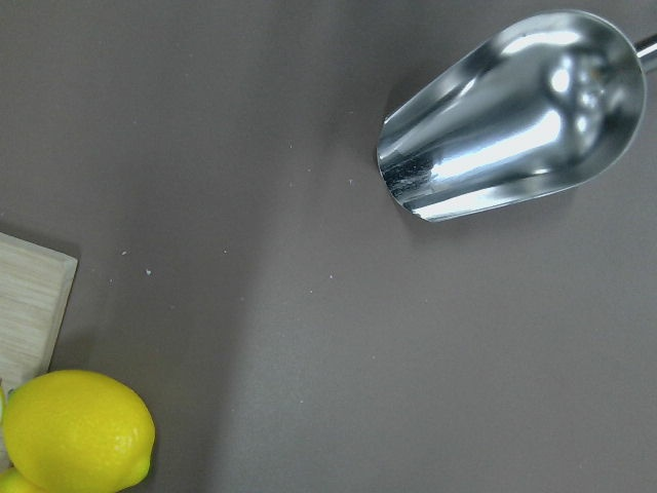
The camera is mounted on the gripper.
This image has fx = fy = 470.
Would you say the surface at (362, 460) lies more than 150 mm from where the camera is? yes
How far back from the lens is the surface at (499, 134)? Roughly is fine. 283 mm
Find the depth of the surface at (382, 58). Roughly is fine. 297 mm
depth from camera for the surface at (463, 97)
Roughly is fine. 281 mm
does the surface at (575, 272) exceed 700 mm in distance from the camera no
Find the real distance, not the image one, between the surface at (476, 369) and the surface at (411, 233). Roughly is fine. 102 mm
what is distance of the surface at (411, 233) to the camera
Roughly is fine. 308 mm
